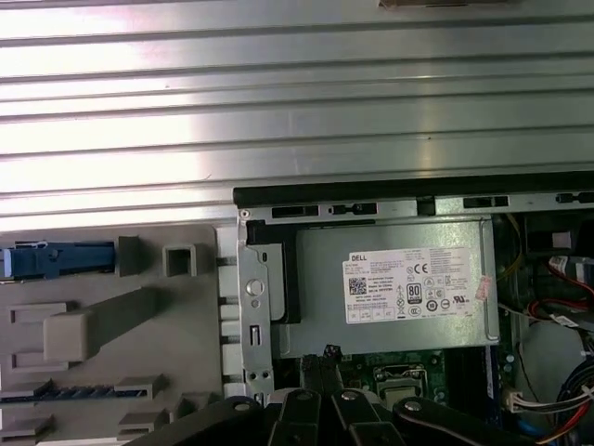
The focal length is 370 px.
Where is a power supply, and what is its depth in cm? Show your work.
Pixel: (390, 289)
Endpoints: (300, 290), (479, 279)
Size in the image = sqrt((479 - 300)^2 + (290 - 279)^2) = 179 px
Actual size: about 10.9 cm
Distance from the camera = focal length * actual size / size in the image = 370 * 10.9 / 179 = 22.5 cm
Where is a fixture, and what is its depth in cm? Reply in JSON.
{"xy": [111, 315], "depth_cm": 27.0}
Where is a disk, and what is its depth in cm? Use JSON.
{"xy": [56, 260], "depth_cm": 24.8}
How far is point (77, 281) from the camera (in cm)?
36.2
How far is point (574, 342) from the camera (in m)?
0.372
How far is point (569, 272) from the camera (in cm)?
30.8
